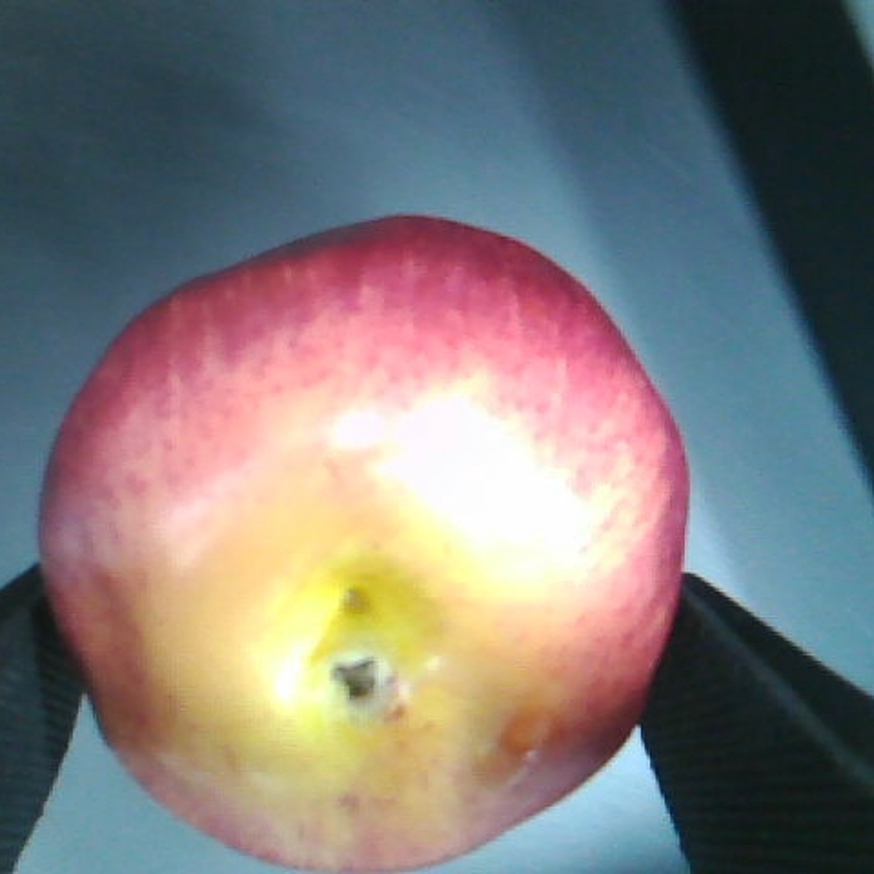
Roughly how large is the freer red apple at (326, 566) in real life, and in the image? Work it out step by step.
Real size ~ 6.9 cm
Edge pixels: (80, 664), (674, 429)
Apparent size = sqrt((674 - 80)**2 + (664 - 429)**2) = 639 px
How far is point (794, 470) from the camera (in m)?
0.256
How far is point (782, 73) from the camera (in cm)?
23.2
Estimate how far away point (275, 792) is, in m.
0.094
